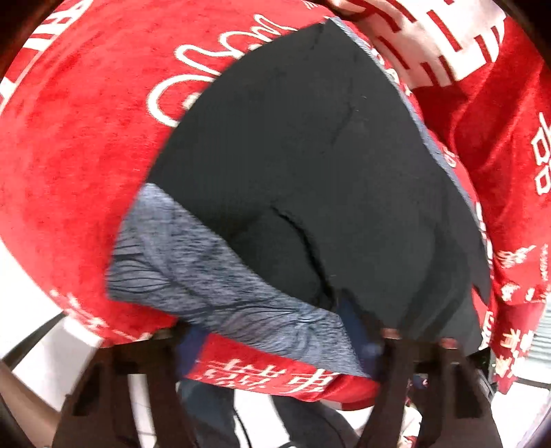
viewer distance to point [112, 318] (millimeters): 105
point [112, 271] camera range (millimeters): 72
point [140, 256] → point [260, 368] length (millimeters): 126
distance point [102, 200] to point [112, 271] (millimeters): 44
measured depth of point [102, 200] (millimeters): 87
measured depth of point [368, 104] (millimeters): 156
range to point [260, 368] (millimeters): 145
point [140, 256] range from camera (millimeters): 77
